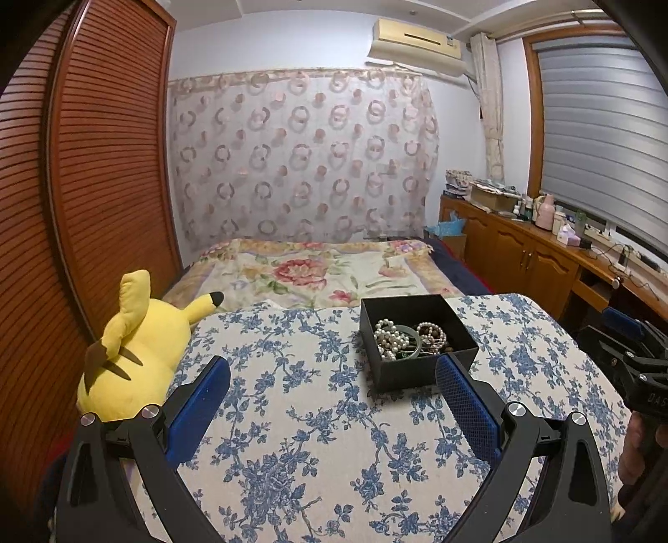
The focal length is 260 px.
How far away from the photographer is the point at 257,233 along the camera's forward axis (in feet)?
6.943

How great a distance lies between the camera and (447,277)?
1.187 meters

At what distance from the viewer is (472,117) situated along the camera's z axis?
181.2 cm

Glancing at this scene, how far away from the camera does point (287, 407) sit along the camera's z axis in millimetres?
267

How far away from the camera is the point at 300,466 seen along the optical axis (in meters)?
0.203

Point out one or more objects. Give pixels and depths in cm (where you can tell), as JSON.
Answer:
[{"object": "black open box", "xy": [411, 376], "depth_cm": 27.5}, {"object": "yellow plush toy", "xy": [133, 355], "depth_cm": 42.2}, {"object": "blue-flowered tabletop", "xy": [301, 417], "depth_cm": 25.6}, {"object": "floral cover", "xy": [317, 272], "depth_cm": 121.9}, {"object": "green bangle", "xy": [413, 348]}]

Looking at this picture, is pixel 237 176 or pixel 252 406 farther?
pixel 237 176

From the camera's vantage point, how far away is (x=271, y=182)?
6.375 ft

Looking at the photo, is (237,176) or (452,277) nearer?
(452,277)

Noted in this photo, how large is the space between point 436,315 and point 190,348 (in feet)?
1.263

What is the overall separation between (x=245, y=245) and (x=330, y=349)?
1.198 metres

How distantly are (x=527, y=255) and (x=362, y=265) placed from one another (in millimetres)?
1049

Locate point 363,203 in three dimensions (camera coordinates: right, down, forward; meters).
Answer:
(0.255, -0.696, 2.136)

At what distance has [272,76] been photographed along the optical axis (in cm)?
152.0

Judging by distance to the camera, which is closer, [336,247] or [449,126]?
[336,247]

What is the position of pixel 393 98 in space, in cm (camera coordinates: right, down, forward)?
(50.6, -156.9, 171.2)

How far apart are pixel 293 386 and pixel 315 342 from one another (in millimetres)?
88

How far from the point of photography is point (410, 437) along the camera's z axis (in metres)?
0.230
